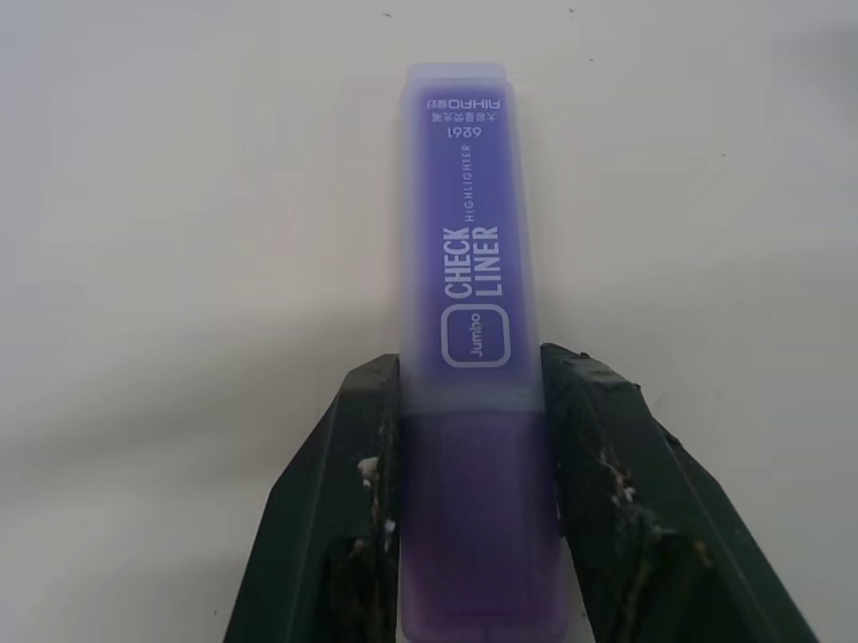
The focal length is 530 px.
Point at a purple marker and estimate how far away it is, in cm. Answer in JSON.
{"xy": [480, 532], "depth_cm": 7.8}
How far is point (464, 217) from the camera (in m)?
0.10
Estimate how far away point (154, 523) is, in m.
0.10
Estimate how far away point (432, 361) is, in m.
0.09
